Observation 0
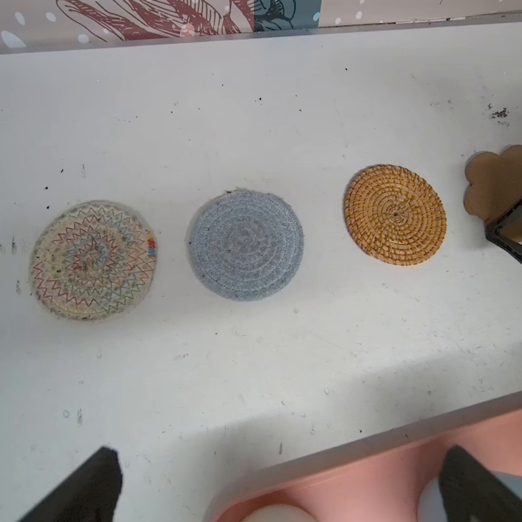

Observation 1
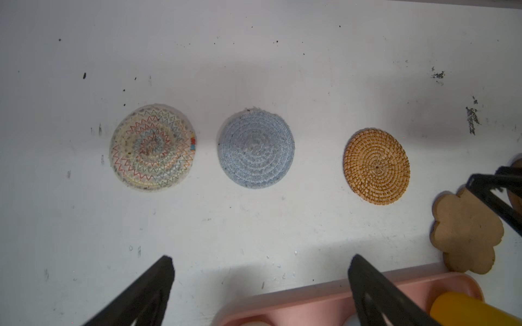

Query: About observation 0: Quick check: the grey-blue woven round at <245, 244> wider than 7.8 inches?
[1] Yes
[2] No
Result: [2]
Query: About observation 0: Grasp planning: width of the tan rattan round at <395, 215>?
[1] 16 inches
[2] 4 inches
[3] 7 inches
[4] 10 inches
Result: [2]
